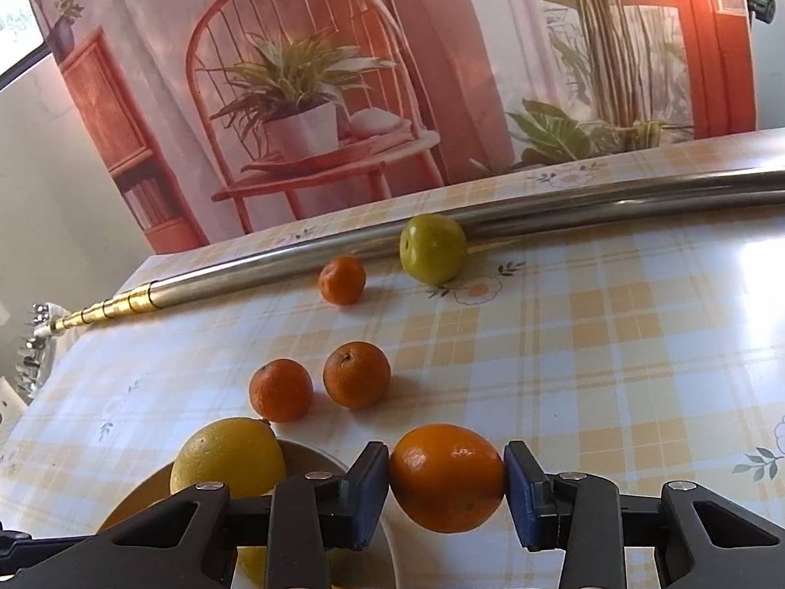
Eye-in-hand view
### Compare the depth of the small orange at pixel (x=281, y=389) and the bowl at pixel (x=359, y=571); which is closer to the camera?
The bowl.

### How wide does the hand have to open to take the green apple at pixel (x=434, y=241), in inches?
1.8 inches.

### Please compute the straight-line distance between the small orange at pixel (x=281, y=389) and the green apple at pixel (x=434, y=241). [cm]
13.4 centimeters.

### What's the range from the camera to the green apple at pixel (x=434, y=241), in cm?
32.2 centimeters.

